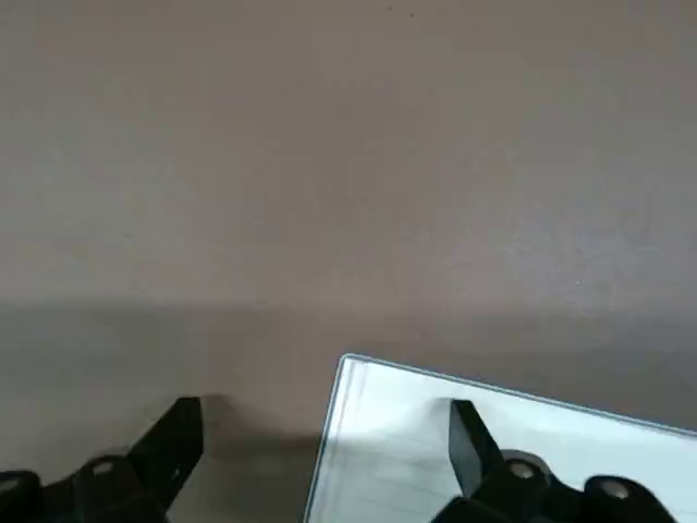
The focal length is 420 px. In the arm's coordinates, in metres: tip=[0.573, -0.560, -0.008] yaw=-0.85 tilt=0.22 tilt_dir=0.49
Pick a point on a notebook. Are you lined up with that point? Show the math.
Notebook: pixel (414, 436)
Spot straight below the gripper: (328, 404)
Offset right in the image ≈ 0.030 m
Offset up in the image ≈ -0.007 m
Image right, in the arm's axes = (cos(yaw), sin(yaw)) = (cos(-0.85), sin(-0.85)) = (0.660, -0.751)
Image up, in the arm's axes = (-sin(yaw), cos(yaw)) = (0.751, 0.660)
Move = offset right · image right + offset up · image up = 0.030 · (0.660, -0.751) + (-0.007) · (0.751, 0.660) = (0.015, -0.027) m
New position = tip + move = (0.573, -0.560) + (0.015, -0.027) = (0.588, -0.587) m
Distance to move = √(0.015² + (-0.027)²) = 0.031 m
Lined up (within 0.02 m)? 0.031 ≥ 0.02, so no
